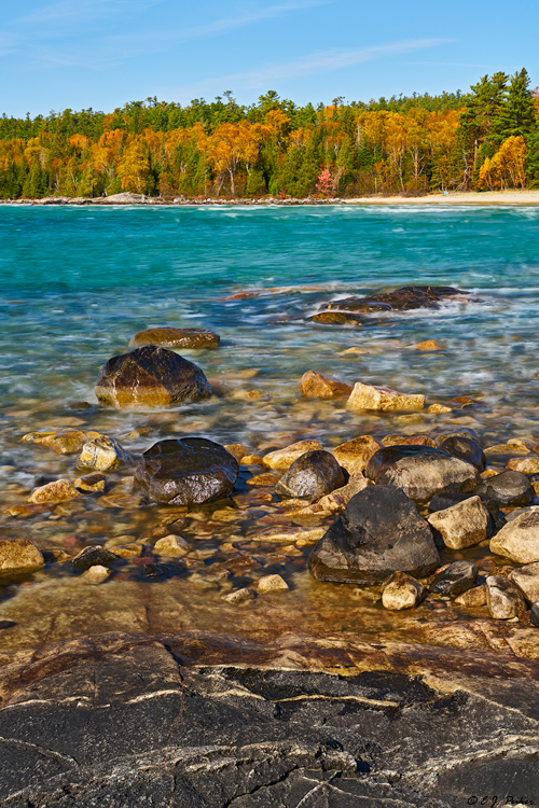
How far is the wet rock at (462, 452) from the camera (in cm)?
513.7
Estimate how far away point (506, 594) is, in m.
3.152
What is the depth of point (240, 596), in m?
3.408
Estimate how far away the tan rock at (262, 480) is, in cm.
509.0
